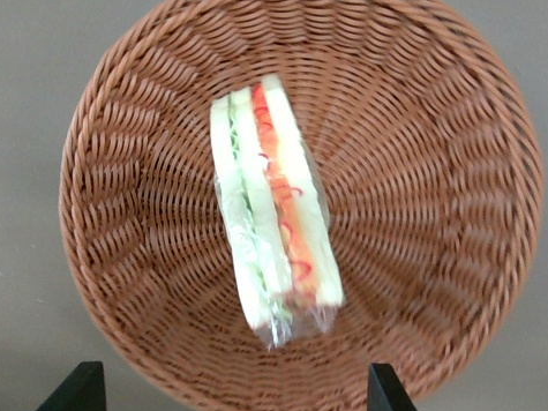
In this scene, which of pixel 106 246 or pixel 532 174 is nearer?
pixel 532 174

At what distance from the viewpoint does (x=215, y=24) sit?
0.266 metres

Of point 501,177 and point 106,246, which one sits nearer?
point 501,177

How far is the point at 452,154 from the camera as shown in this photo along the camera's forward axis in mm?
302

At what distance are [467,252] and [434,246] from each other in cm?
2.3

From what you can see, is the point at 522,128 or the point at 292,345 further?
the point at 292,345

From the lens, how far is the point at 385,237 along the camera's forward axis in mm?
314

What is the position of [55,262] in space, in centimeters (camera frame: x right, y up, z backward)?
(-16.5, -4.3, -33.5)

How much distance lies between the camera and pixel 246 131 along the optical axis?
253 mm

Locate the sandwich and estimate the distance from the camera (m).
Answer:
(272, 213), 0.225 m

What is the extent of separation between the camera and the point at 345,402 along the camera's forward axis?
0.989 ft

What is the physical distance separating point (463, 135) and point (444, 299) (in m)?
0.111

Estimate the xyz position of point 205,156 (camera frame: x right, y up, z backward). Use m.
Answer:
(-0.045, 0.032, -0.299)

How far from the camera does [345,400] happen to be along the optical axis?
302 mm

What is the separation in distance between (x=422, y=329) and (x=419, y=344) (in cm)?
1.1

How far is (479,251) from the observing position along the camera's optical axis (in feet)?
0.962

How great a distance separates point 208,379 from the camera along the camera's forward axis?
0.307 meters

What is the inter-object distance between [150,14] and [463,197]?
0.743 ft
